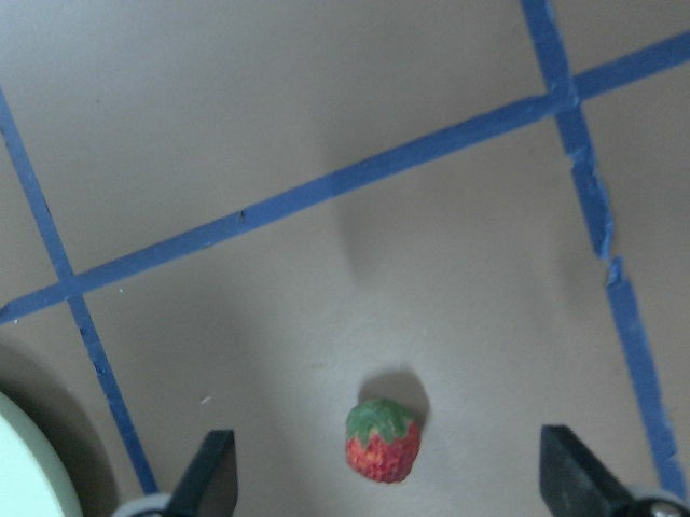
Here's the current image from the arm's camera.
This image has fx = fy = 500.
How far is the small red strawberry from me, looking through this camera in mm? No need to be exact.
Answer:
201
